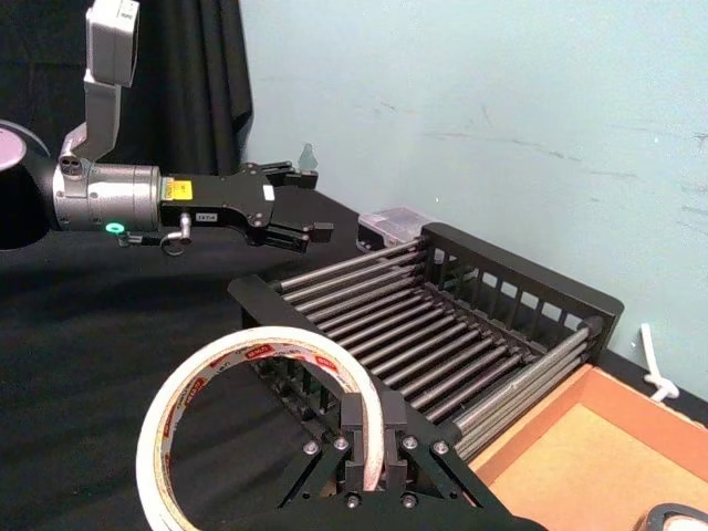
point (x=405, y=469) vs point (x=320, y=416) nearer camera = point (x=405, y=469)
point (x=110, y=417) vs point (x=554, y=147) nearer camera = point (x=110, y=417)
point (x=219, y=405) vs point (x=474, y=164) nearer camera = point (x=219, y=405)
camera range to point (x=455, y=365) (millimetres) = 405
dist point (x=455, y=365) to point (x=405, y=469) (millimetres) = 269
